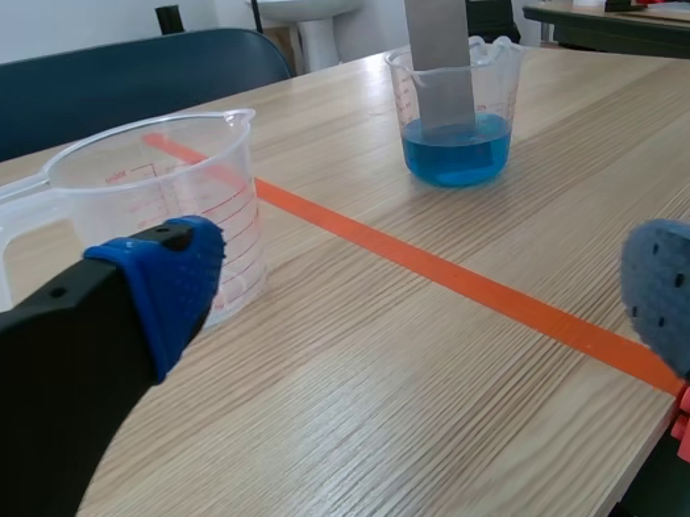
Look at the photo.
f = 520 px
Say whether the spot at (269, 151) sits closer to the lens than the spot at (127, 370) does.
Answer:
No
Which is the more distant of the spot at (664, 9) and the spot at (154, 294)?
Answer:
The spot at (664, 9)
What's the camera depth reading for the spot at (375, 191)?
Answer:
About 37.7 cm
